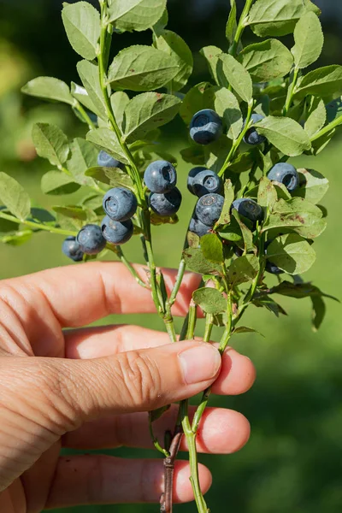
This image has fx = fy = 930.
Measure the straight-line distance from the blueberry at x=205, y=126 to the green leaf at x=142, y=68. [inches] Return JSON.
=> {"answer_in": 0.9}
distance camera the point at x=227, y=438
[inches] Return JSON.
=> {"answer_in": 11.6}
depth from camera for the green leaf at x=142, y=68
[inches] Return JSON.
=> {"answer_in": 8.7}
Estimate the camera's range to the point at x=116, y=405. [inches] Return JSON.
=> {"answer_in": 9.7}
